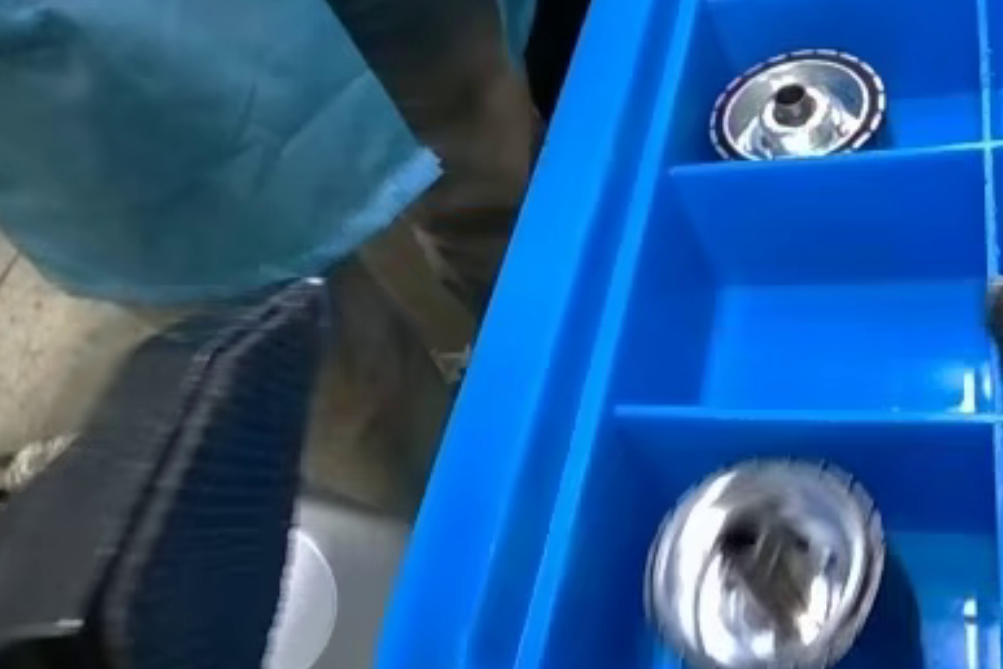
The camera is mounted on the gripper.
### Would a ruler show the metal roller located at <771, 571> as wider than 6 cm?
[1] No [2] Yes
1

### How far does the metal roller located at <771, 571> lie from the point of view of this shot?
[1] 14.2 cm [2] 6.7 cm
1

